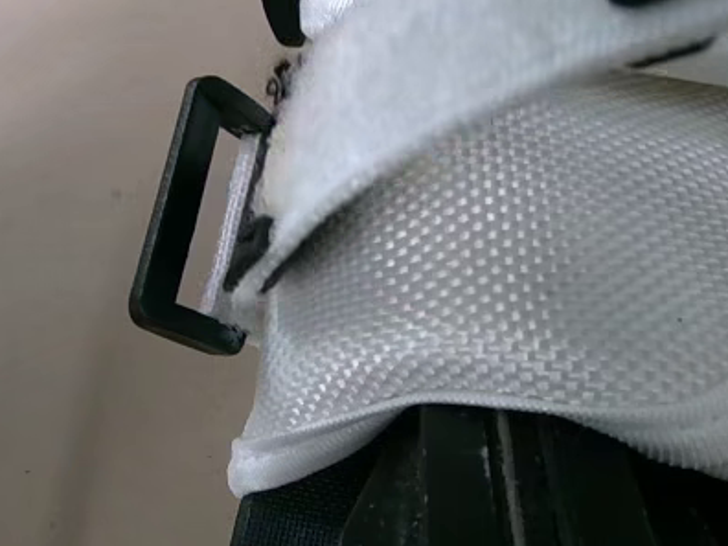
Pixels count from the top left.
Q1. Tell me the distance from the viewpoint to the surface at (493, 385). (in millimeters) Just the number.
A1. 62

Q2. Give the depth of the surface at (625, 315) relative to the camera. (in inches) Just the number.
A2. 2.5

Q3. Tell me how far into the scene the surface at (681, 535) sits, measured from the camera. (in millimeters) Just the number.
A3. 58

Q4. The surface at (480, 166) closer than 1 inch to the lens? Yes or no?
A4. No

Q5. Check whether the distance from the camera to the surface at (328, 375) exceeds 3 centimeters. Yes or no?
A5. Yes

